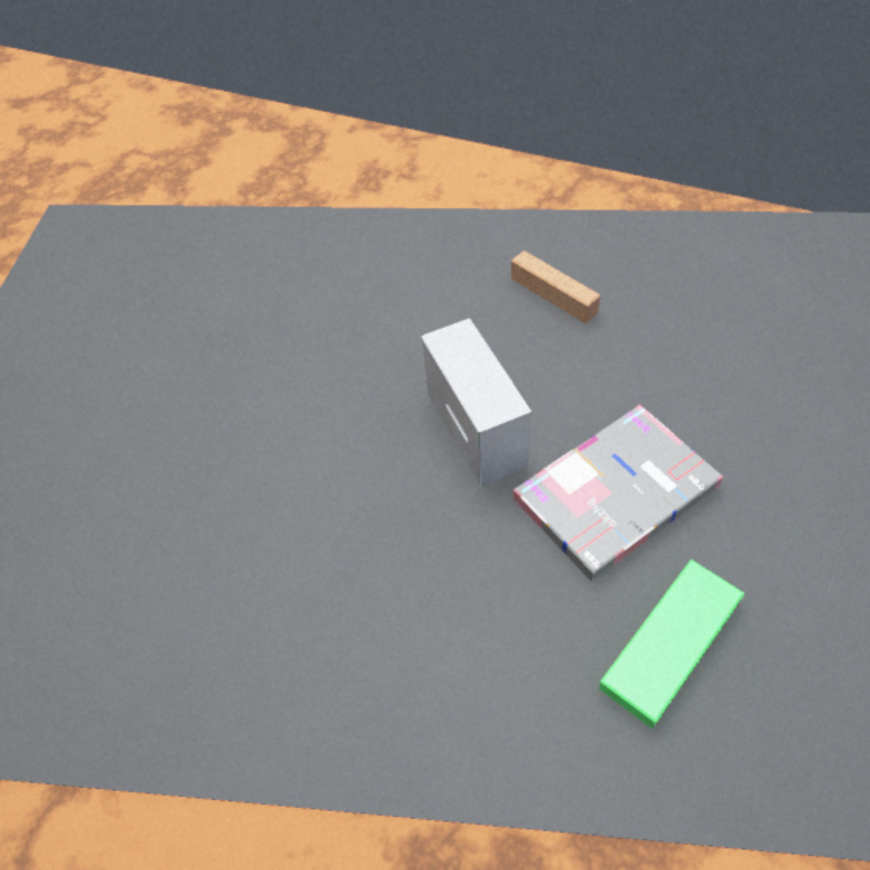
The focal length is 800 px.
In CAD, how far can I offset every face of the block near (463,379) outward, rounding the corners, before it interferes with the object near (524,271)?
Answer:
0.07 meters
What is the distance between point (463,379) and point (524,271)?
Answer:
0.11 meters
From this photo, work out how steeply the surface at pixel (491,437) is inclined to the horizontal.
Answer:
89°
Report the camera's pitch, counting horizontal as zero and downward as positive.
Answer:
54°
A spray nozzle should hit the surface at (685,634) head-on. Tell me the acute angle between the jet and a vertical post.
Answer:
0°
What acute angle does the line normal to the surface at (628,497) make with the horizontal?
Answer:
90°
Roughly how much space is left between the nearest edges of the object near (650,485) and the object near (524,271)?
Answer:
0.06 meters
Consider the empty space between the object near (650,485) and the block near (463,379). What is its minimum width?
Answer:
0.01 meters
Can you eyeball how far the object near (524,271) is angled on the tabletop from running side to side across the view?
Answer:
45°
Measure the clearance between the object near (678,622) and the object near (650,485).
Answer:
0.02 meters
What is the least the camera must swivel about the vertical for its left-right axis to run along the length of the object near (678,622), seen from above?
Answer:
49°
